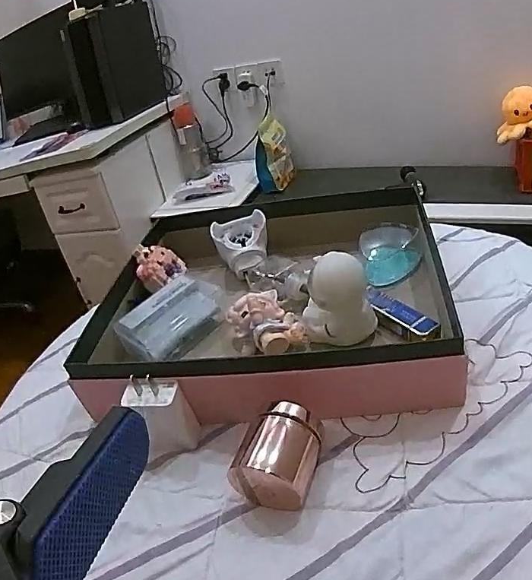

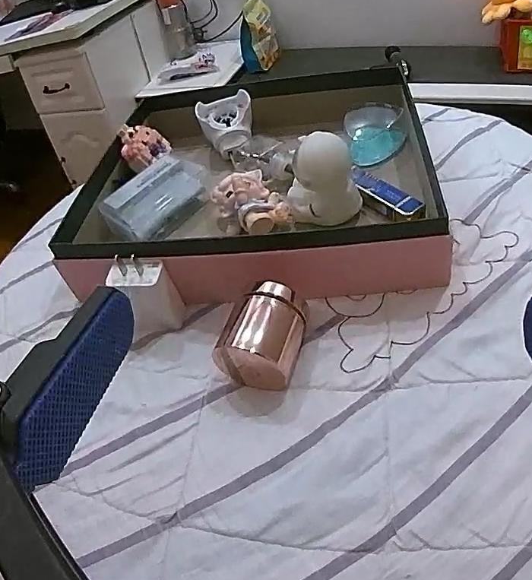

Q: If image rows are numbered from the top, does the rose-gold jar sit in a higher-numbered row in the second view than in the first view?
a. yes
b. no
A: b
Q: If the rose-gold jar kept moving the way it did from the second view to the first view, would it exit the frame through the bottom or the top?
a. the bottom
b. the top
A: a
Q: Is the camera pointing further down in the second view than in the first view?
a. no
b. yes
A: b
